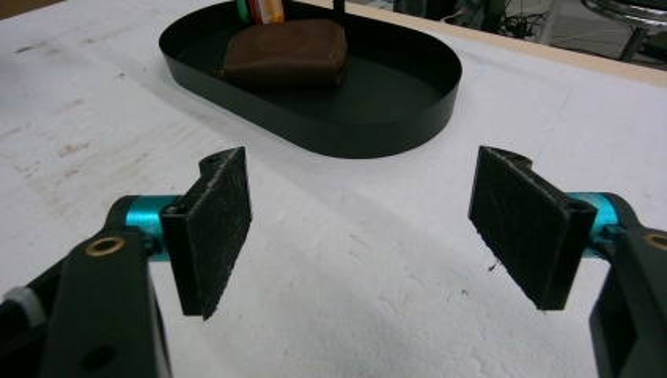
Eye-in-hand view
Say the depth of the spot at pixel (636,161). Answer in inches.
8.5 in
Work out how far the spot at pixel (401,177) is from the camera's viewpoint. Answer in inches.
8.7 in
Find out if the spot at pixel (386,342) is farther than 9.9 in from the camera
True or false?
False
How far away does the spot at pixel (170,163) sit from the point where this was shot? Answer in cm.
24.4 cm
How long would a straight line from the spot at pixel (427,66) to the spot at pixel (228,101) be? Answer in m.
0.173 m
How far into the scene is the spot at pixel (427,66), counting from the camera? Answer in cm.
30.2 cm
